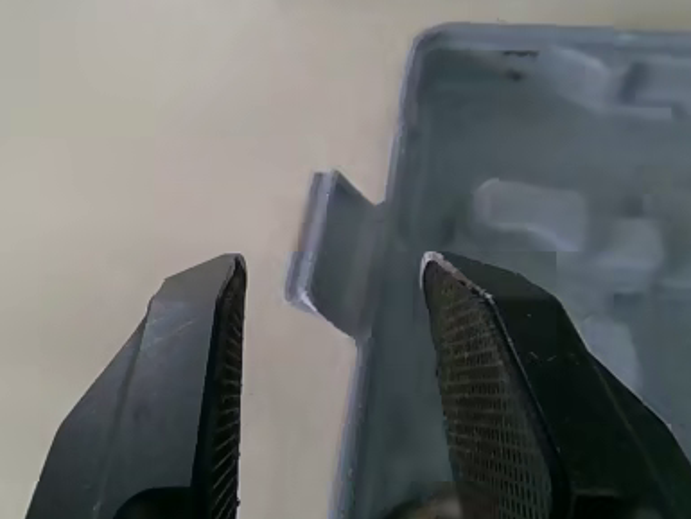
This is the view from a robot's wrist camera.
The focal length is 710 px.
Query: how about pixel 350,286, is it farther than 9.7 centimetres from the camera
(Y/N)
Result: Y
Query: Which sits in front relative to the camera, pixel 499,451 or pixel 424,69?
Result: Pixel 499,451
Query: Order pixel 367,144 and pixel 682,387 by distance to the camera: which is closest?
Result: Pixel 682,387
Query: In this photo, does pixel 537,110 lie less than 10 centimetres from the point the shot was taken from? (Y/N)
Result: N
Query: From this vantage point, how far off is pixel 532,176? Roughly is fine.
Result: Around 21 centimetres
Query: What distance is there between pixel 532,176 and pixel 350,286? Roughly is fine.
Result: Around 8 centimetres
